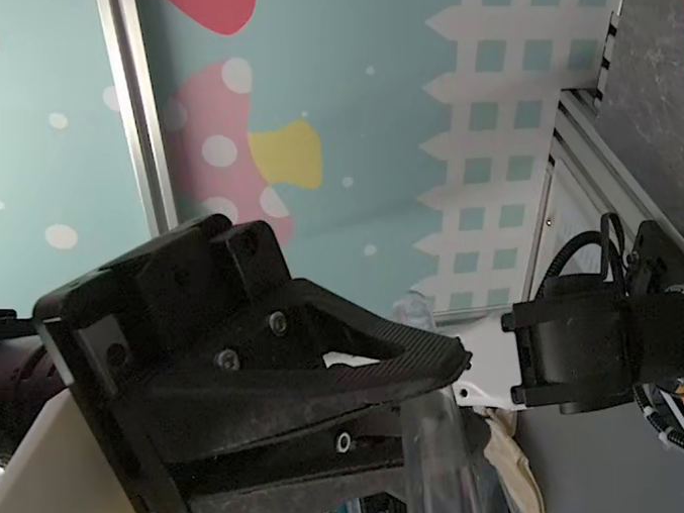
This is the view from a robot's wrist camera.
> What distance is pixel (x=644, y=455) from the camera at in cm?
57.2
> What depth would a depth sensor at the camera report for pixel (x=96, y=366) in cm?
19.4
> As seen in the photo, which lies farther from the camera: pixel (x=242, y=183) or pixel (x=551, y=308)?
pixel (x=242, y=183)
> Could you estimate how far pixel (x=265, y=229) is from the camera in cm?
22.6
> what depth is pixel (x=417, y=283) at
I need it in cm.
82.7
